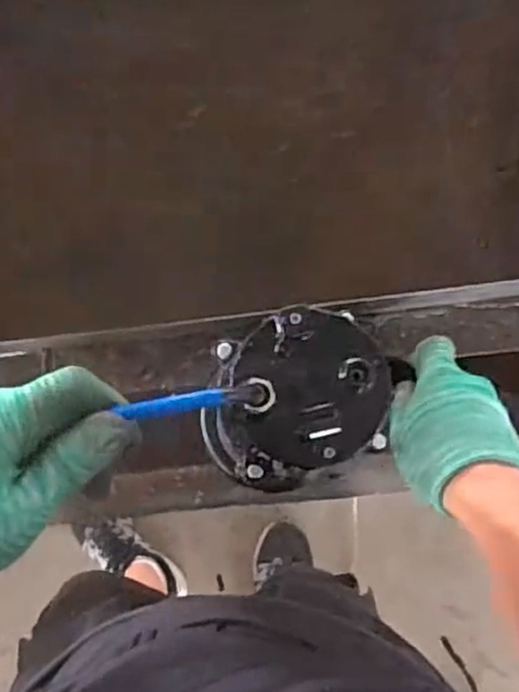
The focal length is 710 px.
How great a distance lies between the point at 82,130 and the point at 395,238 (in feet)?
1.27

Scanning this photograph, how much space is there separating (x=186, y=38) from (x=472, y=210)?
14.64 inches

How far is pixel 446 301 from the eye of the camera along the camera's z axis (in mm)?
629

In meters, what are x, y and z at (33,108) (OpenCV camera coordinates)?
(-0.265, -0.270, 0.818)

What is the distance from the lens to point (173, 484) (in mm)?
597

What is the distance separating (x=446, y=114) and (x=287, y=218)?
0.657ft

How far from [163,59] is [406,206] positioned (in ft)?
1.06

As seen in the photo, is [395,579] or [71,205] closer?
[71,205]

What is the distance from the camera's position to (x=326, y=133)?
857mm

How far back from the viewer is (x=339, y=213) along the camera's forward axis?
87.0cm

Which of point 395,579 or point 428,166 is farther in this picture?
point 395,579

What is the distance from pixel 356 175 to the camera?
86.4 cm

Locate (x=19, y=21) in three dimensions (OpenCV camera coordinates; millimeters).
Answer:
(-269, -353, 787)

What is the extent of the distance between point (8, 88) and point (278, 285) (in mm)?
385

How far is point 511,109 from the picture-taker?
0.83 m

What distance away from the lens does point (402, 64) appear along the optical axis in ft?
2.72

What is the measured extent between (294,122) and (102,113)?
0.730 ft

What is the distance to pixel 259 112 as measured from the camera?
85.4 cm

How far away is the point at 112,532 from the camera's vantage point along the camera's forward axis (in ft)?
4.25

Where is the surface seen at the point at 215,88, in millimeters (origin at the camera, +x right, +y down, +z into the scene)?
(-58, -291, 845)

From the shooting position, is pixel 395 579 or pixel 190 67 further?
pixel 395 579
